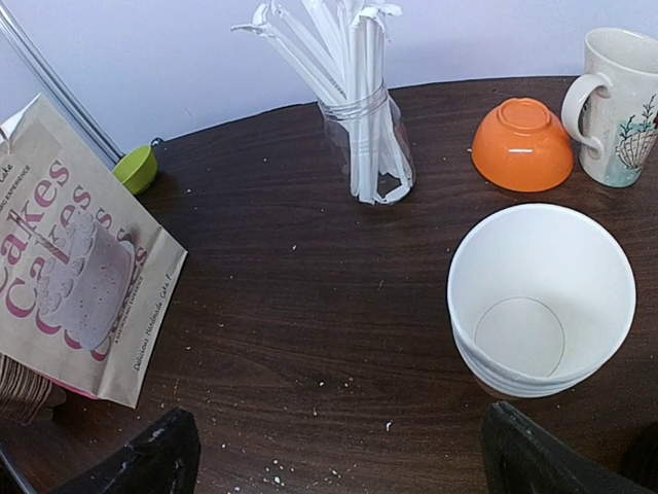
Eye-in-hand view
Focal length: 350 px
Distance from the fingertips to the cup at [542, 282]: 16cm.
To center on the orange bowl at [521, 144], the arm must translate right.
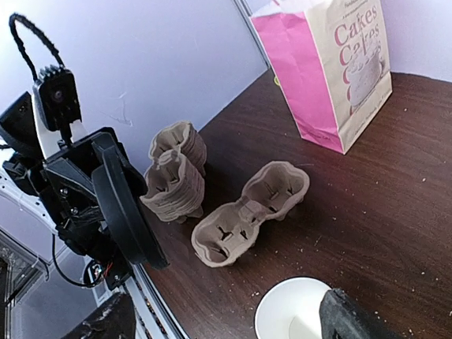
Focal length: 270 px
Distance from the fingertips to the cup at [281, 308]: 18cm.
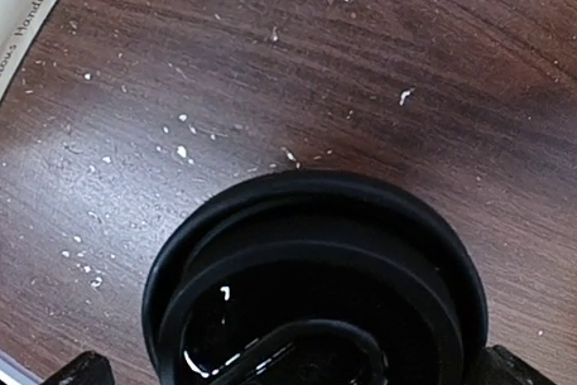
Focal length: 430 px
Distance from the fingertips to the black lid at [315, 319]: 2cm.
